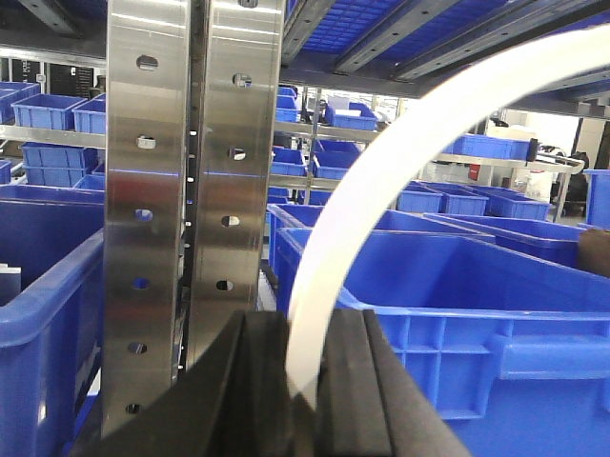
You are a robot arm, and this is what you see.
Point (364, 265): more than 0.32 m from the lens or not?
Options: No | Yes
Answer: Yes
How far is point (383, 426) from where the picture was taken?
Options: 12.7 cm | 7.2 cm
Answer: 7.2 cm
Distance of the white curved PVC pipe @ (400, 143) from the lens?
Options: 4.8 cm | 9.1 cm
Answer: 9.1 cm
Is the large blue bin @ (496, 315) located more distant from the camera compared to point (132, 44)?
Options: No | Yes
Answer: Yes
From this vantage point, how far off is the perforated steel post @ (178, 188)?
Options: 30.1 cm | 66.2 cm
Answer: 30.1 cm
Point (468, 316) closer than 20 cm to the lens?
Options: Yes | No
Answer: No
